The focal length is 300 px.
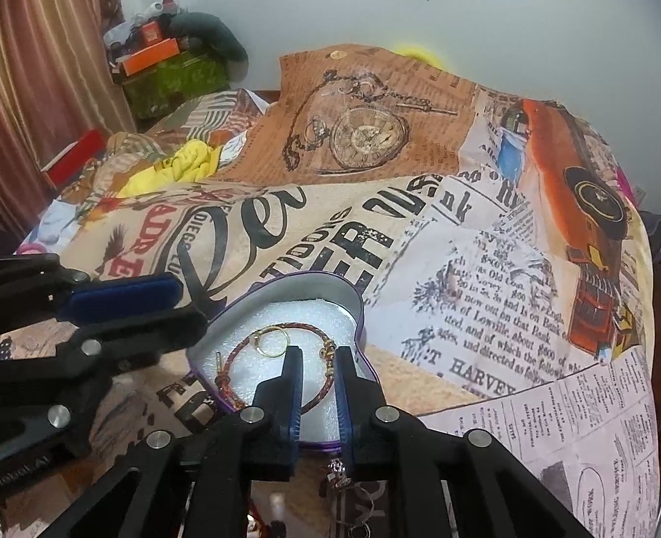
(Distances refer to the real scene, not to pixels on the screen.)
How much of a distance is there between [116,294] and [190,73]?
5.181 ft

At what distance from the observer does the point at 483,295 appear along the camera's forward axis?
0.192m

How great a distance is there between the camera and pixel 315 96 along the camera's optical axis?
464 millimetres

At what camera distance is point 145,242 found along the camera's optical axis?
0.251m

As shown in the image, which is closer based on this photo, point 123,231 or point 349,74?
point 123,231

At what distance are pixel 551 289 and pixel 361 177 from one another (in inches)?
11.50

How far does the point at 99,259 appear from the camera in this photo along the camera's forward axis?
0.247 m

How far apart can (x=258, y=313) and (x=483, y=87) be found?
71.8 cm

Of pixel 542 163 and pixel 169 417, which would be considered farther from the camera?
pixel 542 163

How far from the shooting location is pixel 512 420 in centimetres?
13.8

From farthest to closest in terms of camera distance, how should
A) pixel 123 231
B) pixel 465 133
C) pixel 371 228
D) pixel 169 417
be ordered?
pixel 465 133 → pixel 123 231 → pixel 371 228 → pixel 169 417

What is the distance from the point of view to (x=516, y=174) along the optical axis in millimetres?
380

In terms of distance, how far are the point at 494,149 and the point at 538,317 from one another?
0.316 m

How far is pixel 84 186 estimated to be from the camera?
0.635m

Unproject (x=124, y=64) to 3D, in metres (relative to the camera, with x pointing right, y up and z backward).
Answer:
(-0.936, 0.981, -0.909)

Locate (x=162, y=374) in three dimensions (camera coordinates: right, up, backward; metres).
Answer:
(-0.112, -0.070, -0.171)

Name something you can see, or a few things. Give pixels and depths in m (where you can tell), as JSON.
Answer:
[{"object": "gold ring", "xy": [272, 343]}, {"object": "purple heart-shaped tin", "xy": [357, 302], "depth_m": 0.166}, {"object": "yellow cloth", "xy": [186, 165], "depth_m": 0.493}]

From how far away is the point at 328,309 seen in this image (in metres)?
0.173
